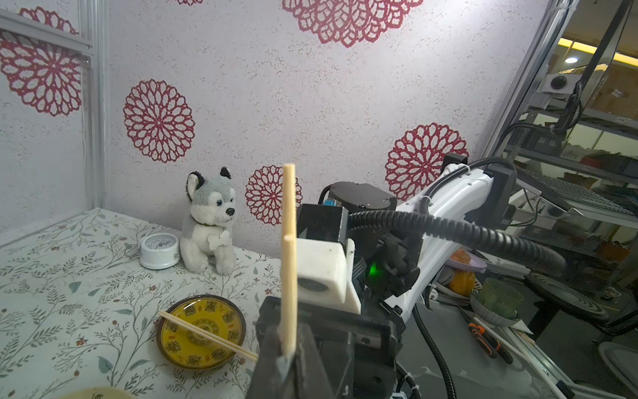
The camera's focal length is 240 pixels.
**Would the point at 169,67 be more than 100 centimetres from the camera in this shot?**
no

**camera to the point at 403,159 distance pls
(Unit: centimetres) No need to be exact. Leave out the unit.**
66

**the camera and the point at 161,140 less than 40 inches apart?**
yes

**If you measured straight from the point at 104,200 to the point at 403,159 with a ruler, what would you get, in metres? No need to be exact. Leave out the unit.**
0.92

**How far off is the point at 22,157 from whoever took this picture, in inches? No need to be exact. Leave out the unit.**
19

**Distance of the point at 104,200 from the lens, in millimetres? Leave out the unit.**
703

